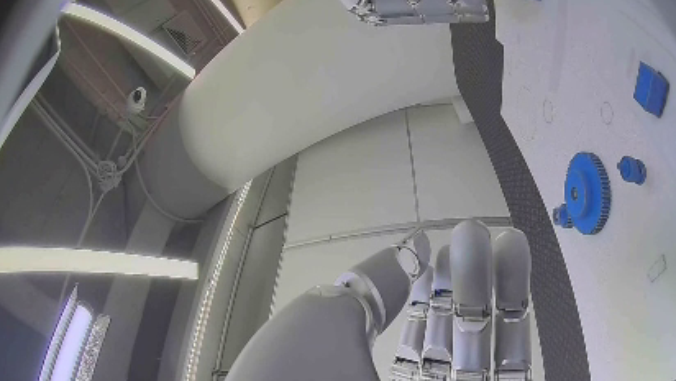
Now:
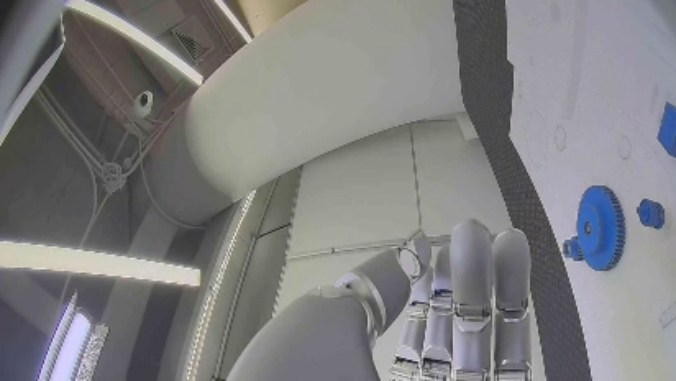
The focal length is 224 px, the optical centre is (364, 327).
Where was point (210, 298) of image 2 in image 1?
[209, 291]
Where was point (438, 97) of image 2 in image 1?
[433, 82]
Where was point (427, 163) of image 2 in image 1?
[422, 148]
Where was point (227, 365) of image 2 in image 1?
[227, 359]
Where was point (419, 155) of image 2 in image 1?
[415, 140]
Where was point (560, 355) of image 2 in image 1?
[554, 325]
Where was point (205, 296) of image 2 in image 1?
[204, 289]
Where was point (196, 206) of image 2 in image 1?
[192, 200]
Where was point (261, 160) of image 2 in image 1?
[256, 150]
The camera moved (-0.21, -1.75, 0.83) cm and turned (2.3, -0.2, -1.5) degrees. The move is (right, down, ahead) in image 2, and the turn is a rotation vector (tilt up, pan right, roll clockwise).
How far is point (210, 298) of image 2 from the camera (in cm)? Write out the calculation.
Same point in image 1: (209, 291)
Lens distortion: too large to triangulate
Depth: about 139.5 cm
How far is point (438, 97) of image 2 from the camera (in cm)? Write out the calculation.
Same point in image 1: (433, 82)
Lens distortion: too large to triangulate
Depth: about 104.1 cm
